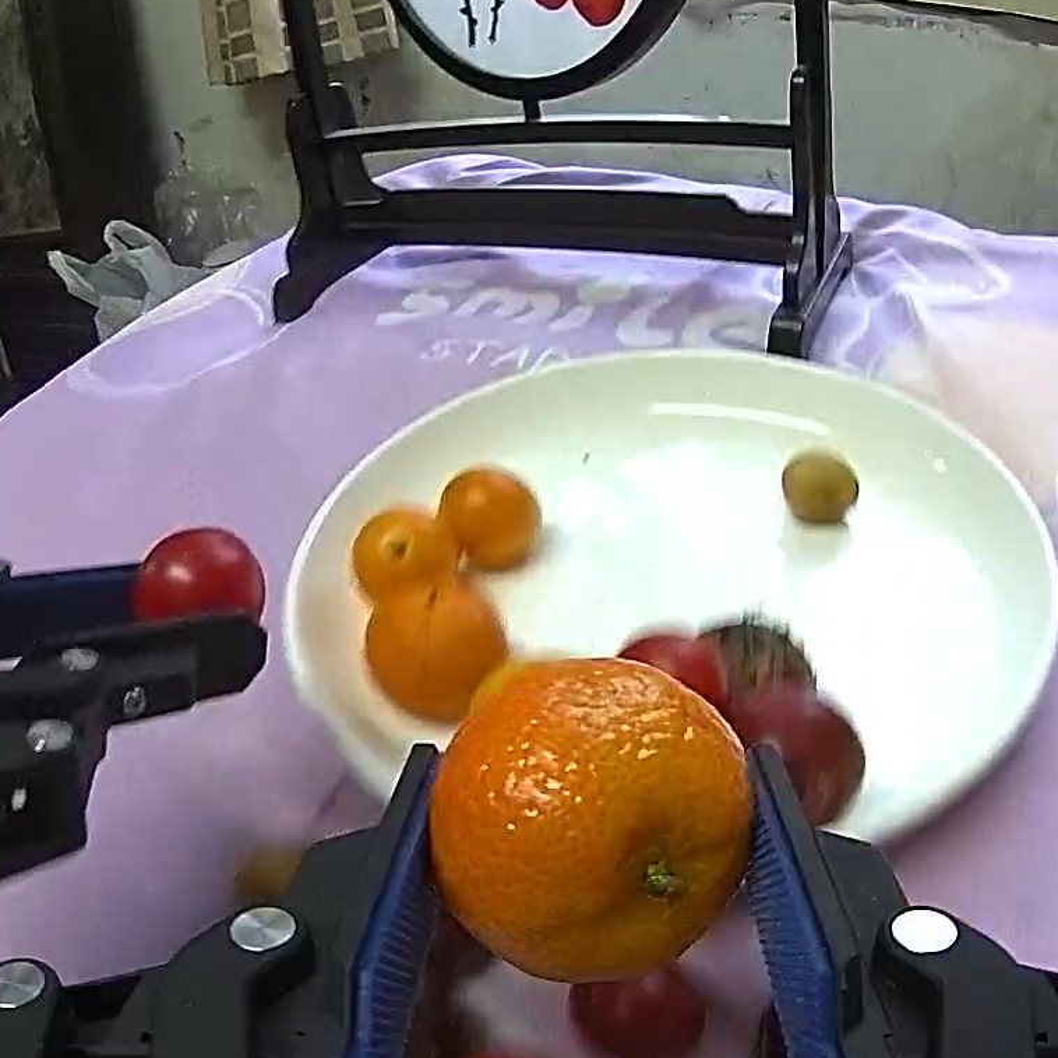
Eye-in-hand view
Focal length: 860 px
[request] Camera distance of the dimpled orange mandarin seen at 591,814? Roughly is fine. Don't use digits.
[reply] Nine centimetres.
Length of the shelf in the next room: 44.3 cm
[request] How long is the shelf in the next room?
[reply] 44.3 cm
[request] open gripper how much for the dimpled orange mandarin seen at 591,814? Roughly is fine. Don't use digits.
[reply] Four centimetres.
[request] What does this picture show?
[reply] Your gripper is holding an orange citrus fruit over a table with a white plate of small round fruits, while another gripper on the left holds a round red item.
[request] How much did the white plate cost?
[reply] The photo can't show that.
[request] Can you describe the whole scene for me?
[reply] A table covered with a purple cloth holds a white plate with orange, red and greenish round items on it. Two black grippers are in view, each holding something round. Behind the plate stands a dark frame with a round panel, in front of a worn grey wall.
